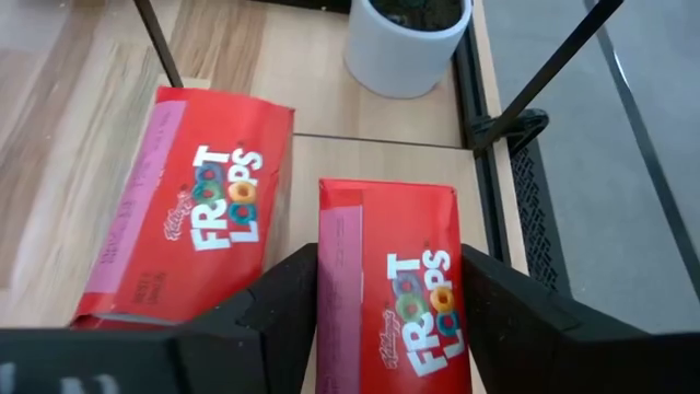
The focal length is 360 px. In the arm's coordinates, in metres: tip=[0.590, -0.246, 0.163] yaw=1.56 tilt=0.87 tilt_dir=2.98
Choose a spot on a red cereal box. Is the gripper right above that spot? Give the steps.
Red cereal box: pixel (400, 296)
Going straight down, the gripper lands at: (386, 259)
Error right in the picture ~ -0.002 m
Error up in the picture ~ -0.015 m
Picture right, in the arm's axes = (cos(yaw), sin(yaw)) = (cos(1.56), sin(1.56)) = (0.011, 1.000)
Picture up, in the arm's axes = (-sin(yaw), cos(yaw)) = (-1.000, 0.011)
Move = error right * picture right + error up * picture up = -0.002 * (0.011, 1.000) + (-0.015) * (-1.000, 0.011) = (0.015, -0.002) m
Goal = tip + move = (0.590, -0.246) + (0.015, -0.002) = (0.605, -0.248) m
Distance to move = sqrt(0.015**2 + (-0.002)**2) = 0.015 m
Lined up (within 0.02 m)? 0.015 < 0.02, so yes
